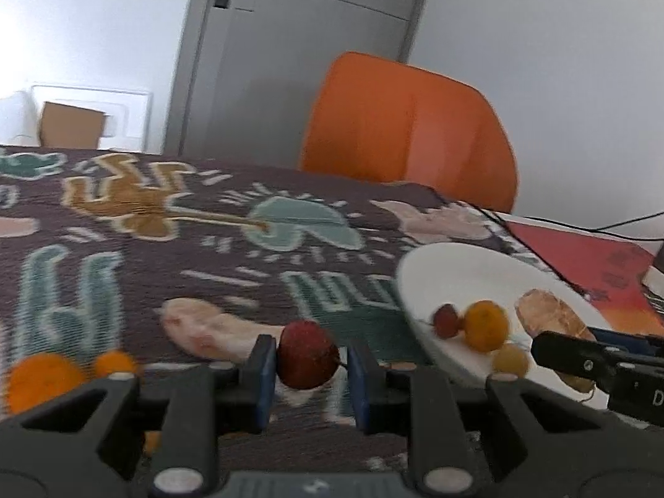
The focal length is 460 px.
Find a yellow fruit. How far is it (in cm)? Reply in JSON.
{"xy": [486, 325], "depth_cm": 30.5}
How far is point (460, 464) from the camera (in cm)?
6.3
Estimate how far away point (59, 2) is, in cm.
127.2
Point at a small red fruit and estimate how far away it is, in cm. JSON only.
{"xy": [307, 352], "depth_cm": 13.3}
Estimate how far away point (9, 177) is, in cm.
36.6
